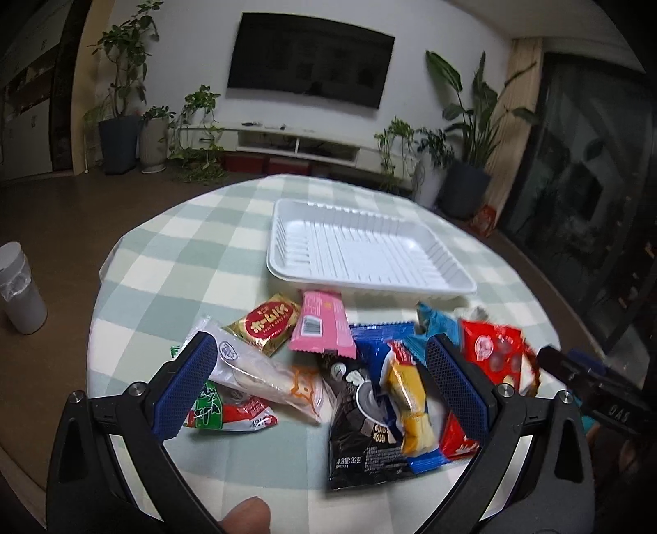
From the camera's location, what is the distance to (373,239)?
1.448ft

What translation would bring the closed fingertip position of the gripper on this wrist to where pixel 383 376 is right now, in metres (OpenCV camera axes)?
(0.045, 0.047, 0.038)

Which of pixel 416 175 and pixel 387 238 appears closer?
pixel 387 238

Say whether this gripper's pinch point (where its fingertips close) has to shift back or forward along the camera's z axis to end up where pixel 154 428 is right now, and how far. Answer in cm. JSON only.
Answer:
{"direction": "back", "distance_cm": 8.3}

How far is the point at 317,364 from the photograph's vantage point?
21.2 cm

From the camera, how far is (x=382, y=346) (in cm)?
18.5

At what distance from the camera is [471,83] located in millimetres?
1751

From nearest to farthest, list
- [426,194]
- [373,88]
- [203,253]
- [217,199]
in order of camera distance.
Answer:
[203,253] < [217,199] < [373,88] < [426,194]

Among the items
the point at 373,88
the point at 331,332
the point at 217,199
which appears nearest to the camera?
the point at 331,332

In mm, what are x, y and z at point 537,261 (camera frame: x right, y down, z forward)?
(2349, -29, 1998)

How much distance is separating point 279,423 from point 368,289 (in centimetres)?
17.4

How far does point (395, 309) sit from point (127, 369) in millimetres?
299

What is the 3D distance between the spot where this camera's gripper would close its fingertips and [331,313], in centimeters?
9.9

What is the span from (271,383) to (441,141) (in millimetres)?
2545

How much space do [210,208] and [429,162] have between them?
90.18 inches

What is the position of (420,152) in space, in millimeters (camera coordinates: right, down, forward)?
(938, -1054, 2097)

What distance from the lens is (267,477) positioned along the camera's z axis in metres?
0.125

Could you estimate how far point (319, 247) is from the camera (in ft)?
1.249

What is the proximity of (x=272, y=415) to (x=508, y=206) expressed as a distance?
3.233m

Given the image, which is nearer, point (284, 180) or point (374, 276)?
point (374, 276)

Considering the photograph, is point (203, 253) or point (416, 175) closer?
point (203, 253)

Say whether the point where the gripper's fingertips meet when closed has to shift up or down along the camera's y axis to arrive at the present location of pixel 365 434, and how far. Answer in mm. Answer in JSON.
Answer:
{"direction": "down", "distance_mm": 80}

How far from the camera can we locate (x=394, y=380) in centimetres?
15.9

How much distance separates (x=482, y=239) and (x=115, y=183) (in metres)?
3.478

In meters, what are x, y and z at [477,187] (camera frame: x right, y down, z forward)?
(1.553, -0.755, 2.094)

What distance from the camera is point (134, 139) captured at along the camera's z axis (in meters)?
1.697

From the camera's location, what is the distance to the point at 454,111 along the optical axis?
5.420 feet
